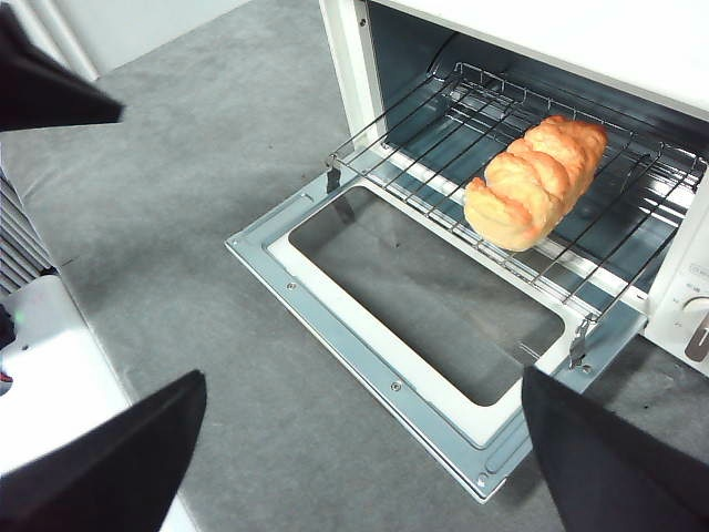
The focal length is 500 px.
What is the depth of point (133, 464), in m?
0.090
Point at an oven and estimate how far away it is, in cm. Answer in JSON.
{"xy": [434, 315], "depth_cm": 40.7}
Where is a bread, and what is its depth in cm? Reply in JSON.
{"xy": [535, 182], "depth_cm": 31.7}
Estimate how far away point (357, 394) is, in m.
0.376
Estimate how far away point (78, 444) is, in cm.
8.5
